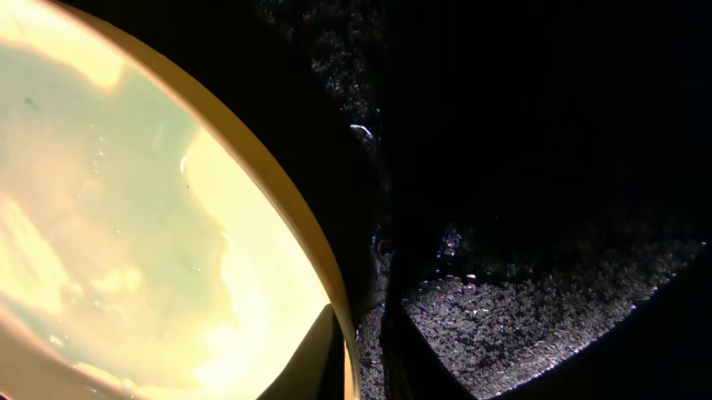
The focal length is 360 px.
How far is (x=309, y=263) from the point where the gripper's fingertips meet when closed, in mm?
21

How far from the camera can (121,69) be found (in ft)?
0.283

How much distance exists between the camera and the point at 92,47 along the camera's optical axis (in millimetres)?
86

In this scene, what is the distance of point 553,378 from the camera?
97 millimetres

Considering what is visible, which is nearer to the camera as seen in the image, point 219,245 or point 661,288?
point 661,288

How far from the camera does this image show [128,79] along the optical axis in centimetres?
8.7

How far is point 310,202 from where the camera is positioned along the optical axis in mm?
93

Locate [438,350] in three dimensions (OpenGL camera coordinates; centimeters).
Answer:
(2.5, -4.4, -10.3)

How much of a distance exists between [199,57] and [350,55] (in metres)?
0.036

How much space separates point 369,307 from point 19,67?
11.4cm

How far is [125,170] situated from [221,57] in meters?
0.047

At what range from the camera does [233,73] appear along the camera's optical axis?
8.3 centimetres

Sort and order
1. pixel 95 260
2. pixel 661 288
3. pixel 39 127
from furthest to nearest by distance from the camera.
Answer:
pixel 95 260, pixel 39 127, pixel 661 288

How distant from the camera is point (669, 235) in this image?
0.241 ft

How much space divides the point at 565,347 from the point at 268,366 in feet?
0.294

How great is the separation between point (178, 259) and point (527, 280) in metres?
0.099

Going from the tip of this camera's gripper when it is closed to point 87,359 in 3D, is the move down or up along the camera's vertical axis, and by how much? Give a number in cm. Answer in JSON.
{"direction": "down", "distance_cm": 3.3}

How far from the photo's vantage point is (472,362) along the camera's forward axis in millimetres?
102

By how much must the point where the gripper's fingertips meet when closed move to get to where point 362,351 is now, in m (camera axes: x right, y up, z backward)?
(0.003, -0.013, -0.018)

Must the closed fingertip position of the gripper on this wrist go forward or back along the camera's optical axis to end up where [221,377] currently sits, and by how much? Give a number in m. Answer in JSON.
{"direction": "forward", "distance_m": 0.036}

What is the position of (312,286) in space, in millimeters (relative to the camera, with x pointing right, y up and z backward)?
(-11, -24, -100)

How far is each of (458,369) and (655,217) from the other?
6.4cm

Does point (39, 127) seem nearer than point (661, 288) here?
No

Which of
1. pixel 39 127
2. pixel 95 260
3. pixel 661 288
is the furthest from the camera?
pixel 95 260

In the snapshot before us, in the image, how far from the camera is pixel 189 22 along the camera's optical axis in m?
0.079

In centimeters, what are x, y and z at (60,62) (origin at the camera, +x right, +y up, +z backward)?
(-7.4, 3.4, -9.1)
